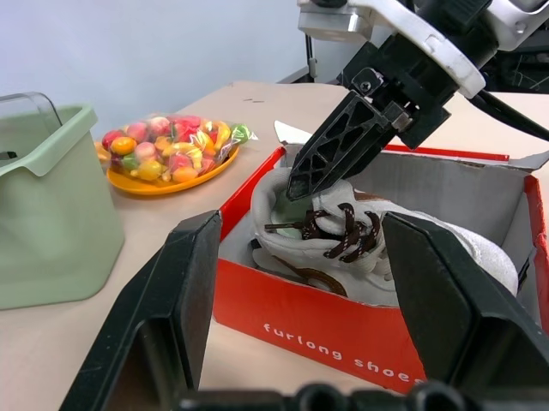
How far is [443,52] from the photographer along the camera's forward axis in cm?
14.2

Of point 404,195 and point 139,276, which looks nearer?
point 139,276

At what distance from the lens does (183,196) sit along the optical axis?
42.3 cm

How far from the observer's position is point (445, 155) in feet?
0.908

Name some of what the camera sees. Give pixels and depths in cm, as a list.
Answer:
- shoebox (344,330): 18.6 cm

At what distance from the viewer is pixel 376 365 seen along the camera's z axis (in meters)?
0.192

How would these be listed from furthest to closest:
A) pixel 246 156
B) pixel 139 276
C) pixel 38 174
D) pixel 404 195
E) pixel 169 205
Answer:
pixel 246 156 → pixel 169 205 → pixel 404 195 → pixel 38 174 → pixel 139 276

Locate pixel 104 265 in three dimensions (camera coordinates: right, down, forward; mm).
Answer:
(-159, 56, 318)

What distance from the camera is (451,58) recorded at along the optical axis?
5.59 inches

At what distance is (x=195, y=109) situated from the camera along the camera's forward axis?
2.290 feet

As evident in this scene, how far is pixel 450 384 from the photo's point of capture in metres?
0.067

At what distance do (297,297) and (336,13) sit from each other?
14.6cm

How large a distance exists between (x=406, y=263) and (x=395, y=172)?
0.679 ft

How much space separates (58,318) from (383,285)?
0.887ft

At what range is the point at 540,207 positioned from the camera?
0.197 m

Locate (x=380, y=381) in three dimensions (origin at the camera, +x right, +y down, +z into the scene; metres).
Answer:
(0.064, 0.105, 0.200)

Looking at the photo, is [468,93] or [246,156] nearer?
[468,93]

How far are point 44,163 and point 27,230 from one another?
5.2 cm
